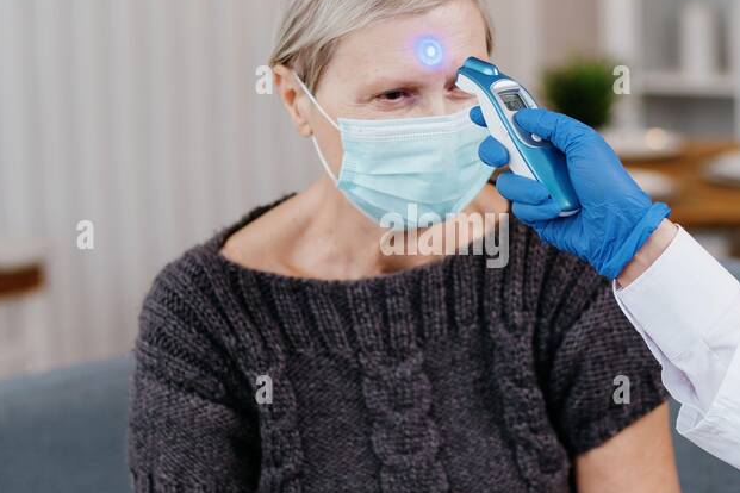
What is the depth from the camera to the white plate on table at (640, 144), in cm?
386.1
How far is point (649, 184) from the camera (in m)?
3.420
